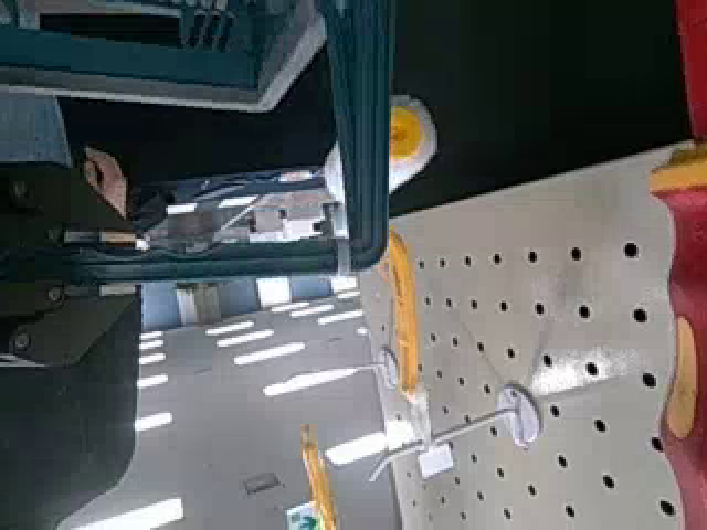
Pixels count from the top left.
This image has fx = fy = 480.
the spot at (286, 464) camera depth: 3.41 m.
the spot at (328, 321) camera depth: 4.43 m.
the spot at (270, 409) camera depth: 3.75 m.
the spot at (235, 383) camera depth: 3.95 m.
the spot at (180, 330) camera depth: 4.36 m.
the spot at (405, 124) camera depth: 0.22 m.
camera-to-spot at (531, 248) distance: 0.26 m.
